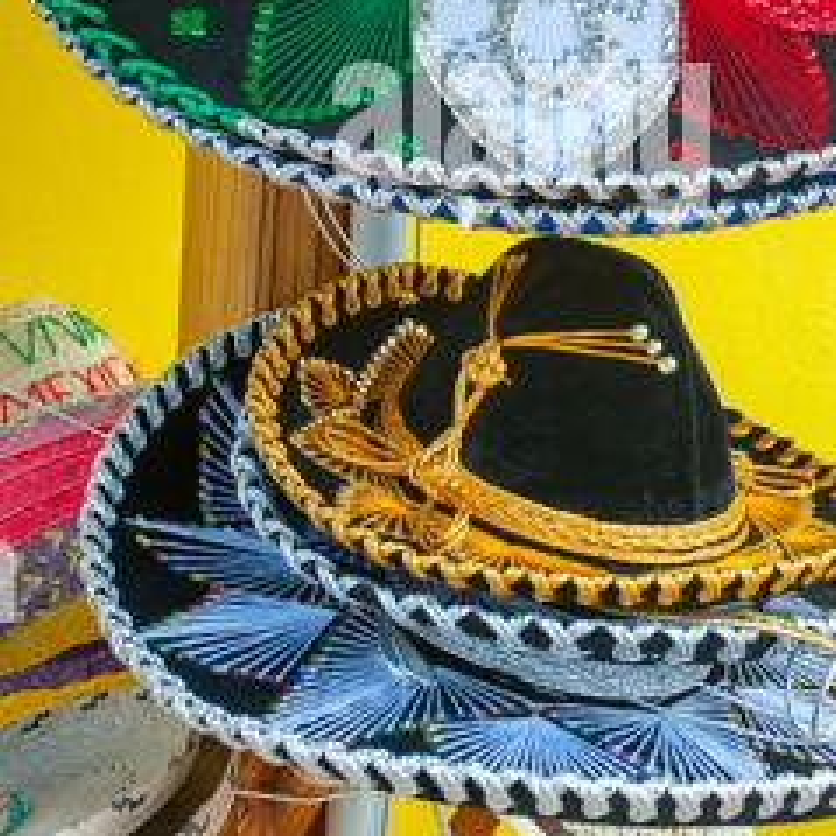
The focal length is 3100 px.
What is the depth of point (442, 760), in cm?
169.9
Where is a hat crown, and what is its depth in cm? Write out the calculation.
Pixel: (582, 397)
Edge pixels: (459, 306), (729, 501)
Apparent size = √((729 - 459)² + (501 - 306)²) = 333 px
Physical size ≈ 20.0 cm
Distance = focal length · physical size / apparent size = 3100 · 20.0 / 333 = 186.2 cm
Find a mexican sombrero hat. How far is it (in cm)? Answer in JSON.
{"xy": [505, 666], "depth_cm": 182.6}
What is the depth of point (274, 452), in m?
1.866
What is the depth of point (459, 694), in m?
1.808
